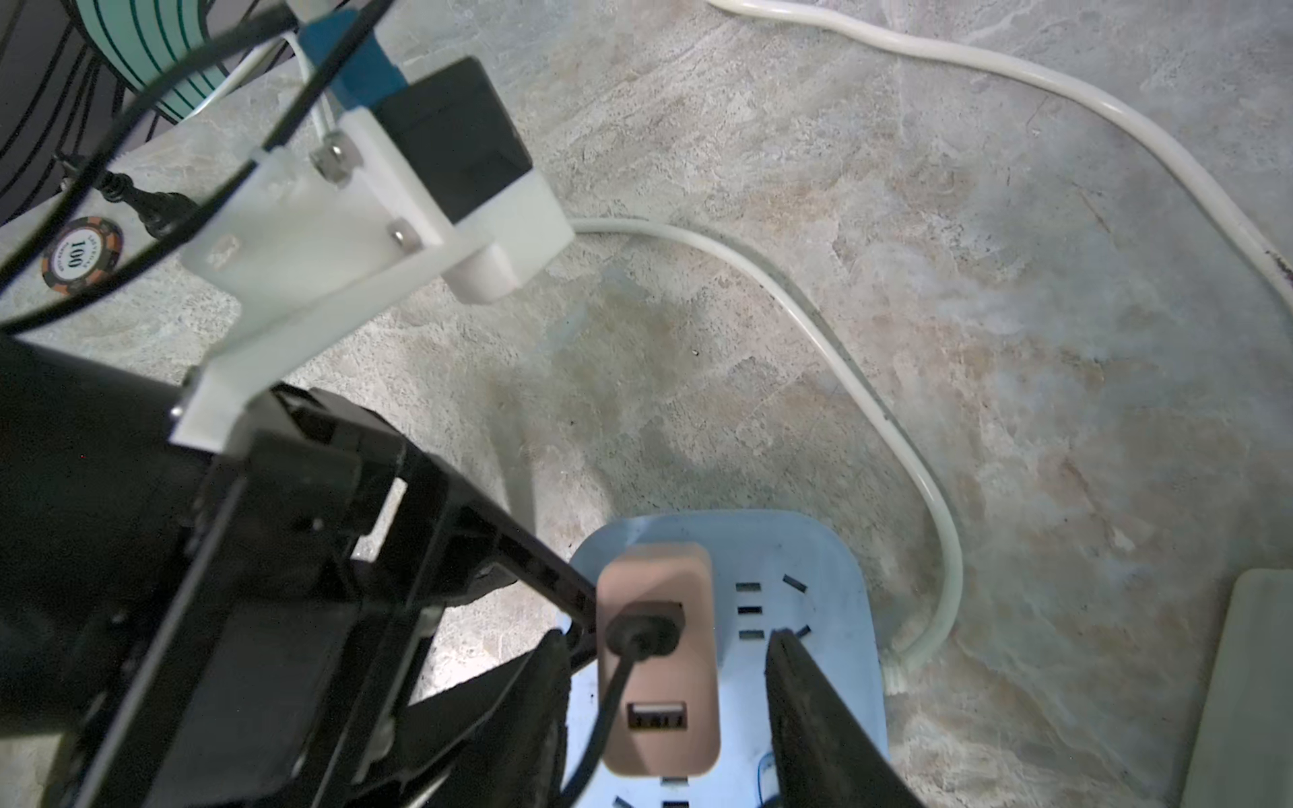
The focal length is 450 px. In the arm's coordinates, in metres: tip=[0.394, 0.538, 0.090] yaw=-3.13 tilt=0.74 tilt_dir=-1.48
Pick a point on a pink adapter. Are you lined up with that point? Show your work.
Pink adapter: pixel (658, 664)
Going straight down, the gripper lands at: (660, 658)
Offset right in the image ≈ 0.000 m
Offset up in the image ≈ -0.001 m
Image right, in the arm's axes = (cos(yaw), sin(yaw)) = (cos(-3.13), sin(-3.13)) = (-1.000, -0.012)
Image up, in the arm's axes = (-sin(yaw), cos(yaw)) = (0.012, -1.000)
Move = offset right × image right + offset up × image up = 0.000 × (-1.000, -0.012) + (-0.001) × (0.012, -1.000) = (0.000, 0.001) m
New position = tip + move = (0.394, 0.538) + (0.000, 0.001) = (0.394, 0.539) m
Length of the move = √(0.000² + 0.001²) = 0.001 m
Lined up (within 0.02 m)? 0.001 < 0.02, so yes
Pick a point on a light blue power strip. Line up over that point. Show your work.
Light blue power strip: pixel (825, 560)
Going straight down, the gripper lands at: (660, 658)
Offset right in the image ≈ 0.047 m
Offset up in the image ≈ 0.016 m
Image right, in the arm's axes = (cos(yaw), sin(yaw)) = (cos(-3.13), sin(-3.13)) = (-1.000, -0.012)
Image up, in the arm's axes = (-sin(yaw), cos(yaw)) = (0.012, -1.000)
Move = offset right × image right + offset up × image up = 0.047 × (-1.000, -0.012) + 0.016 × (0.012, -1.000) = (-0.047, -0.017) m
New position = tip + move = (0.394, 0.538) + (-0.047, -0.017) = (0.347, 0.521) m
Length of the move = √((-0.047)² + (-0.017)²) = 0.050 m
Lined up already (within 0.02 m)? 0.050 ≥ 0.02, so no
